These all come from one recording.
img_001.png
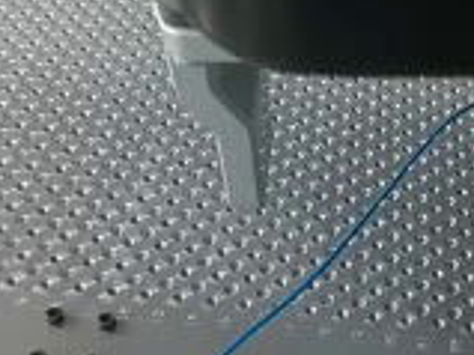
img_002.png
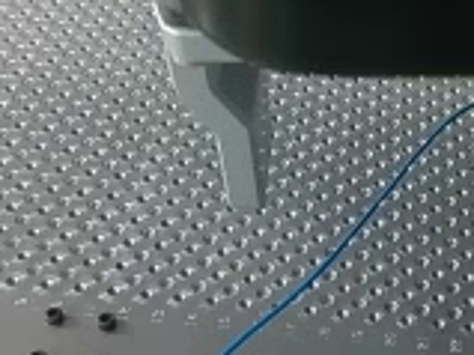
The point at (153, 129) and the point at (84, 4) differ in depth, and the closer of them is the point at (153, 129).
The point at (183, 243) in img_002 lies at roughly 59.4 cm from the camera.
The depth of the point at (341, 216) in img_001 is 61.3 cm.
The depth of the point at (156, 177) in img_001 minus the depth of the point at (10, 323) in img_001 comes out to 9.0 cm.
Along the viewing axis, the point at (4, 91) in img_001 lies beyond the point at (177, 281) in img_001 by 13.3 cm.
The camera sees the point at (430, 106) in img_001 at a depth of 70.4 cm.
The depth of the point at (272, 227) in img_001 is 60.4 cm.
